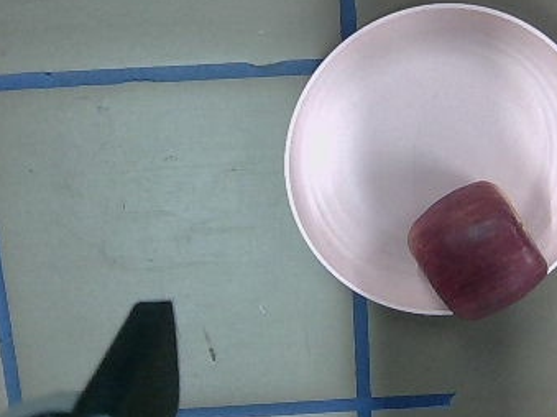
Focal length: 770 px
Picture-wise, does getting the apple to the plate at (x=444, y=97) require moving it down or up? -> up
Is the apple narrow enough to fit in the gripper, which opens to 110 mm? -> Yes
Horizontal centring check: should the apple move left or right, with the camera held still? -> left
